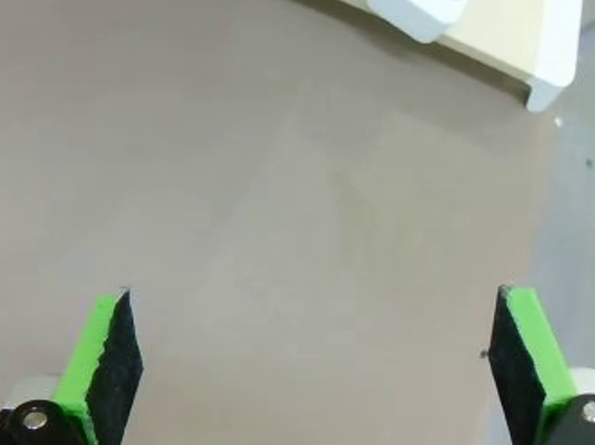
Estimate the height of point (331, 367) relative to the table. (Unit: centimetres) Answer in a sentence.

Point (331, 367) is 0.0 cm above the table.

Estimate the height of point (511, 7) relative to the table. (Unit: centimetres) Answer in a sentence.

Point (511, 7) is 5.5 cm above the table.

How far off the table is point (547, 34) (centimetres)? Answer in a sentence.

Measured up from the table, point (547, 34) is at 5.5 cm.

